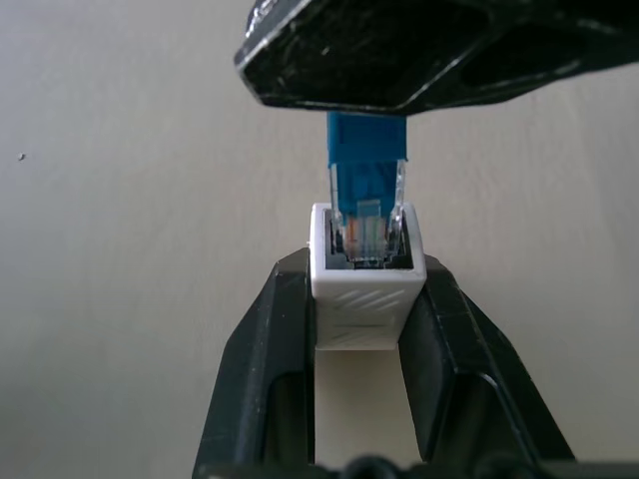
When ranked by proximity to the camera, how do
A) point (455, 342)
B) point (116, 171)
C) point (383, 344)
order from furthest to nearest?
point (116, 171) → point (383, 344) → point (455, 342)

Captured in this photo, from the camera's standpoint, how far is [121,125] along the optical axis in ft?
0.400

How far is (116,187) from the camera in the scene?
11.3 centimetres

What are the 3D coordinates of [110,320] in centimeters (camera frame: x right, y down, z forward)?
(-5.3, 2.0, 9.8)

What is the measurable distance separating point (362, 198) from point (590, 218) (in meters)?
0.113

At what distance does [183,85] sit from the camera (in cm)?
13.1

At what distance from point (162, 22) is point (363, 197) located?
121 millimetres

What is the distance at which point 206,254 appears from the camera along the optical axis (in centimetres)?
10.9

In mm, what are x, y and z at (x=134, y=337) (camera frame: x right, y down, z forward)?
(-46, 24, 98)

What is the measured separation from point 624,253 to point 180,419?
0.487 ft

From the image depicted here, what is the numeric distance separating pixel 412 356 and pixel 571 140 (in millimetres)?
127

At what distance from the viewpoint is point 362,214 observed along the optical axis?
0.221 ft

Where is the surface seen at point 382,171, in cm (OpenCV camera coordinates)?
(1.1, -1.2, 6.6)

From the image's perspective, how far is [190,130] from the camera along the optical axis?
0.125 metres

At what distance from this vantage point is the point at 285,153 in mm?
127

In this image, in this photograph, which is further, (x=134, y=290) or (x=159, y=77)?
(x=159, y=77)

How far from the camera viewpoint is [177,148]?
0.121 meters

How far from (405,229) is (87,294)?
81 millimetres

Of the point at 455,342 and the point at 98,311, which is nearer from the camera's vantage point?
the point at 455,342

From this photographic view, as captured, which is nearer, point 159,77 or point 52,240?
point 52,240

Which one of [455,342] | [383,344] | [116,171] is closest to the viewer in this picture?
[455,342]

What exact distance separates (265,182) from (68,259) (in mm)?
58

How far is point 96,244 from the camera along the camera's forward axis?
10.6 cm
